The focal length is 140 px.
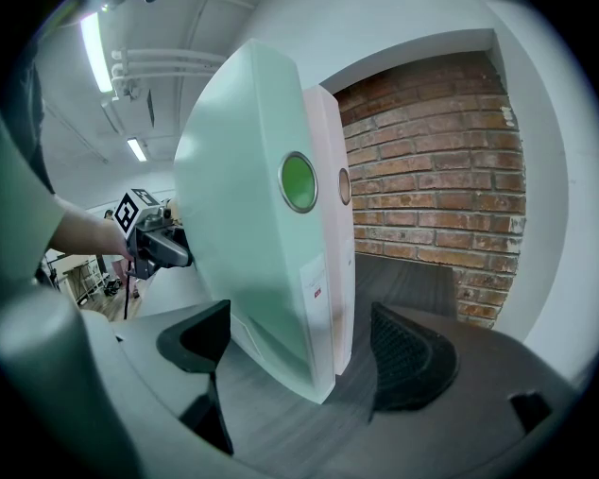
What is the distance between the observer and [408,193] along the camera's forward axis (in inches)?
15.28

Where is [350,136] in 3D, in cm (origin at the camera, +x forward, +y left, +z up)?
(47.4, -20.1, 40.9)

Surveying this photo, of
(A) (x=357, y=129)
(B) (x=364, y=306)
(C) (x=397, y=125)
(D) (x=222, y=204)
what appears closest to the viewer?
(D) (x=222, y=204)

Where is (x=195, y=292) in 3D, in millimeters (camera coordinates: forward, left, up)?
(406, 353, -181)

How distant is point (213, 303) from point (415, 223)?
0.55 metres

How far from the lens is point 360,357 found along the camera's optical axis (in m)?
0.17

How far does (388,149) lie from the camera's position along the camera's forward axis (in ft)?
1.28

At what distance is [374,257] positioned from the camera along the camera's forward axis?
517 mm

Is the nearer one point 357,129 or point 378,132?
point 378,132

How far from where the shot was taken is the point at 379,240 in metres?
0.51

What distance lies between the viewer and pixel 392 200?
1.426 feet

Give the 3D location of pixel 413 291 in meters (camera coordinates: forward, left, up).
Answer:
(0.286, -0.279, -0.129)

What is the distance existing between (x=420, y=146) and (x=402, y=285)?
424mm

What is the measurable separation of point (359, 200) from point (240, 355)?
1.949ft

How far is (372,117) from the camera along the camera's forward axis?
386 mm

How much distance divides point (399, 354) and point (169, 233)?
0.36m

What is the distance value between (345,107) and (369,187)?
1.170 feet

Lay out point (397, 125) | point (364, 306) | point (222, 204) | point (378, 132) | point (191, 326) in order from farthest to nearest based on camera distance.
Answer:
point (378, 132) > point (397, 125) > point (364, 306) > point (222, 204) > point (191, 326)

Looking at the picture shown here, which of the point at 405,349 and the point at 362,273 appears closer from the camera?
the point at 405,349

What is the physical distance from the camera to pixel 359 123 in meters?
0.43

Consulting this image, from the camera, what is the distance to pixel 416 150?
329 millimetres

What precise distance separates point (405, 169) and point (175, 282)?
0.97 m

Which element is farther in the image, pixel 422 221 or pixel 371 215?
pixel 371 215
